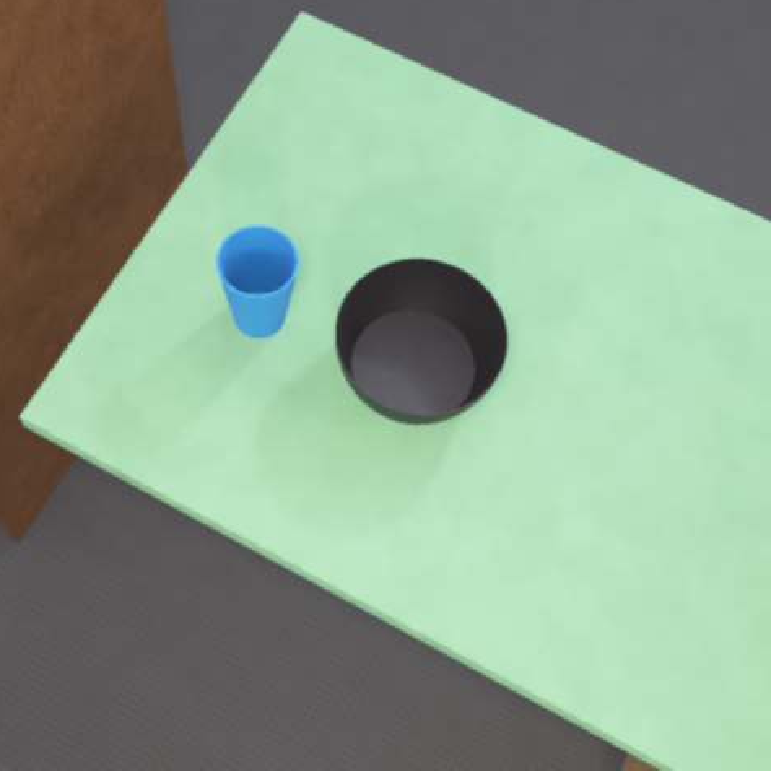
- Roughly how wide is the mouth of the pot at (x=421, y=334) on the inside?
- 15.9 cm
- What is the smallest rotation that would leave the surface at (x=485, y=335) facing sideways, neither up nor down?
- 18 degrees
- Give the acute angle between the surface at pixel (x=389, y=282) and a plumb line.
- 13 degrees
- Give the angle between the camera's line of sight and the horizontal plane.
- 67 degrees
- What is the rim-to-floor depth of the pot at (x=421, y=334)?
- 7.1 cm
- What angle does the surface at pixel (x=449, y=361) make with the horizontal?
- 0 degrees
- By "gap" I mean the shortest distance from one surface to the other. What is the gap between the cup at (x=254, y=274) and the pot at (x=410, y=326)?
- 4.7 cm
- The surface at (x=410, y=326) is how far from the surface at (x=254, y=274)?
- 16.4 cm
